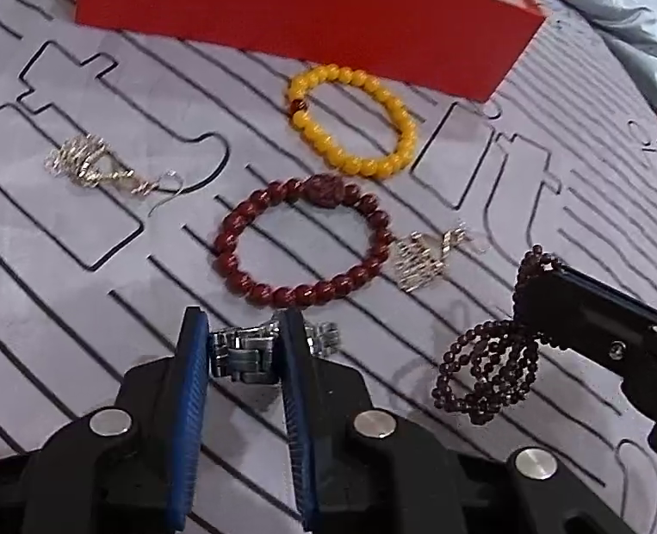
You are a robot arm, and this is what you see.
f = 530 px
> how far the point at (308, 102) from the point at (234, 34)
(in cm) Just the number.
4.8
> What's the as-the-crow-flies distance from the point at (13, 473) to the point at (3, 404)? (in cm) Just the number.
6.9
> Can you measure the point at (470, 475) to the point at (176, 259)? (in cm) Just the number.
12.3
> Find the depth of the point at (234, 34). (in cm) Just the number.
22.5
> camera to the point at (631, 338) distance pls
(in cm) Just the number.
13.1
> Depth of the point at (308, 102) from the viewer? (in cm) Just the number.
23.2
